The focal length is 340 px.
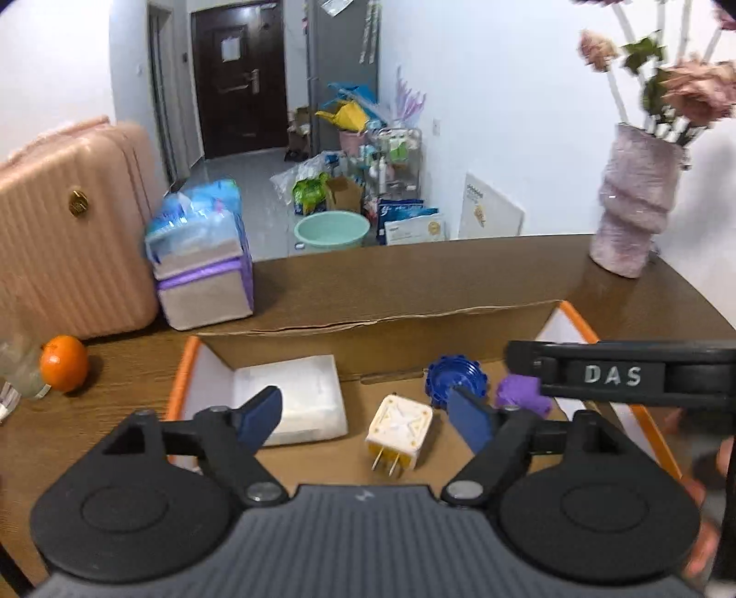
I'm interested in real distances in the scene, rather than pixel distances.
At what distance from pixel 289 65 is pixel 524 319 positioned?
4.527m

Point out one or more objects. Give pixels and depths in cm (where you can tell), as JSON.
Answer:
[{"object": "open cardboard box", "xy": [377, 329], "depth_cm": 27.4}, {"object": "cream plug adapter", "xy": [399, 432], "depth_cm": 23.0}, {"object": "orange", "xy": [64, 363]}, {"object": "white foam block", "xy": [290, 398]}, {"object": "purple cap", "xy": [522, 393], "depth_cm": 27.0}, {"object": "blue ribbed cap", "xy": [448, 378]}]

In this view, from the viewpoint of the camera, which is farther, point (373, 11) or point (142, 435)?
point (373, 11)

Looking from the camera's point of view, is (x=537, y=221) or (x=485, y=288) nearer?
(x=485, y=288)

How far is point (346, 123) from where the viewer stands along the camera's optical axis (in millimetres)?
2212

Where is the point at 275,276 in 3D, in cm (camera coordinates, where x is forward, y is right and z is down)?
(44.3, -12.2, -4.1)

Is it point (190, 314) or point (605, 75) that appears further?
point (605, 75)

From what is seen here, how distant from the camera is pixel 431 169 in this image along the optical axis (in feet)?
5.663

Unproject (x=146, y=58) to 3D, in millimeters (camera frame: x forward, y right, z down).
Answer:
(1946, -1966, -2209)

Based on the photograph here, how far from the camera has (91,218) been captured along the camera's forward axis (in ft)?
0.801

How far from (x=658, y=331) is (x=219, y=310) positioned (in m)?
0.576

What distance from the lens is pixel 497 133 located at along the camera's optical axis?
1098 mm

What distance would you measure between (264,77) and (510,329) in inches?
178.73

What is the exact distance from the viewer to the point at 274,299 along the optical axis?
40.6 centimetres

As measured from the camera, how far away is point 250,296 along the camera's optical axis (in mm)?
376

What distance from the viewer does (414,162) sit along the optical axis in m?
1.853

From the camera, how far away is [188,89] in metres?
3.185

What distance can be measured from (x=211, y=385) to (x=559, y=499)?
24.6 cm
